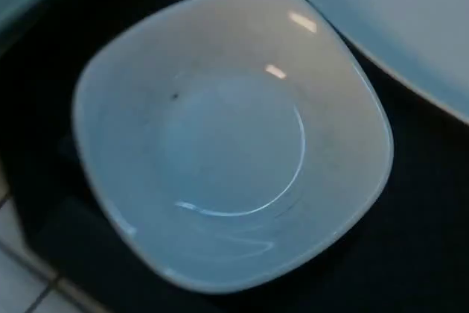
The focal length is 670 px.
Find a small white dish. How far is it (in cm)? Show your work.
Location: (234, 132)
Edges: (105, 213), (355, 61)
Apparent span = sqrt((355 - 105)^2 + (213 - 61)^2) = 293 px
True span: about 12.6 cm
Distance from the camera = focal length * true span / apparent span = 670 * 12.6 / 293 = 28.8 cm
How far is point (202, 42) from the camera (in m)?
0.298
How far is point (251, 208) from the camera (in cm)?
29.8
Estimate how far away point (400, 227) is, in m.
0.310
